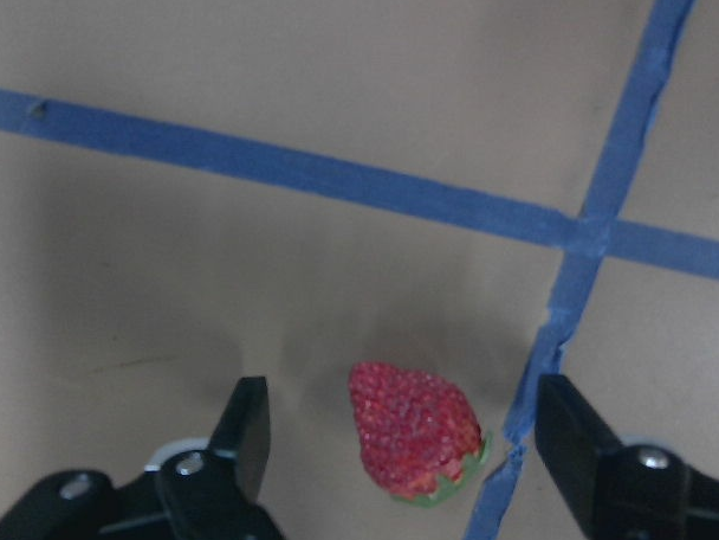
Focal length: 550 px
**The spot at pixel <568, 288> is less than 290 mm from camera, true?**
yes

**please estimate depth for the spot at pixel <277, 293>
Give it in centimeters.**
14.3 cm

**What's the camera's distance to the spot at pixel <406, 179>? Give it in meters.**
0.135 m

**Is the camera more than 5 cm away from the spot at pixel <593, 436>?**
yes

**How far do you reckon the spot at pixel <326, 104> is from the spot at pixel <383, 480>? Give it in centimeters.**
8.9 cm

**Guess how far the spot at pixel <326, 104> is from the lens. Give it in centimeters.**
13.0 cm

